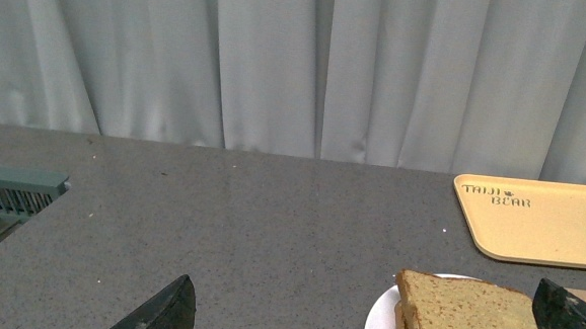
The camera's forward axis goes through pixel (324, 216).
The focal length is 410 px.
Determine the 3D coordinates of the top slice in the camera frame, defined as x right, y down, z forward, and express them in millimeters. (124, 93, 337)
